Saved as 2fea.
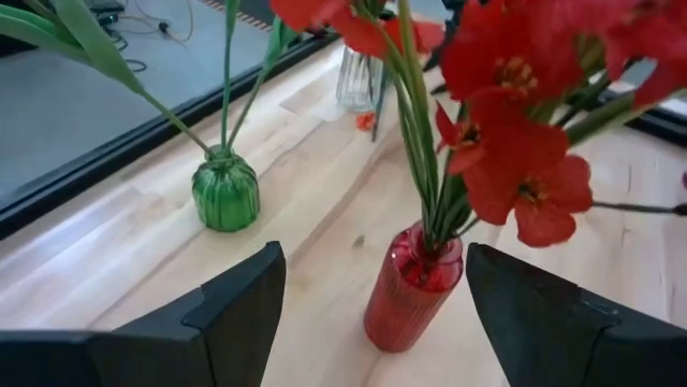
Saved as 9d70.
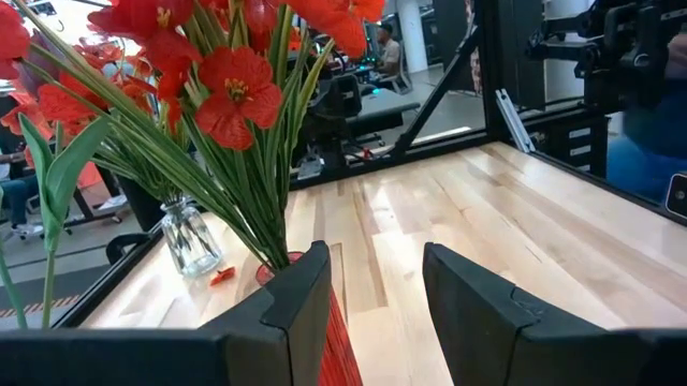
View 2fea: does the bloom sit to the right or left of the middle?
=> Right
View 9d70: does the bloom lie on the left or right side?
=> Left
